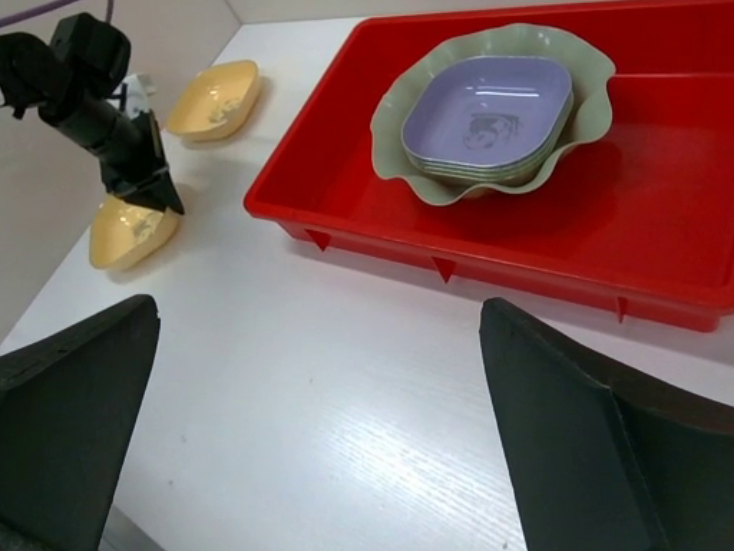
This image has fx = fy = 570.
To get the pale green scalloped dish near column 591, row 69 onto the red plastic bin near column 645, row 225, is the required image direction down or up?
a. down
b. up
a

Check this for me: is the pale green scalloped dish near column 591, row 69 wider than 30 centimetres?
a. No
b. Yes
a

